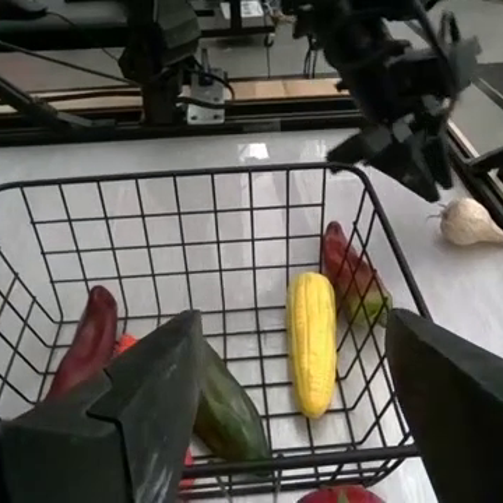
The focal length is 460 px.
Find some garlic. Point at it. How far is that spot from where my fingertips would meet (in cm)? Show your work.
Where the fingertips would meet: at (296, 331), depth ~ 10.9 cm
Garlic: at (472, 221), depth ~ 43.4 cm
Forward = object depth - fingertip depth = 43.4 - 10.9 = 32.5 cm
Right of the fingertips ~ 20.1 cm
Down from the fingertips ~ -5.0 cm
Straight-line distance = sqrt(forward**2 + right**2 + down**2) = sqrt(32.5**2 + 20.1**2 + (-5.0)**2) = 38.5 cm
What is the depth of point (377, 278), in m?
0.363
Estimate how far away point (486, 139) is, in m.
2.300
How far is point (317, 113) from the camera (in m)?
0.643
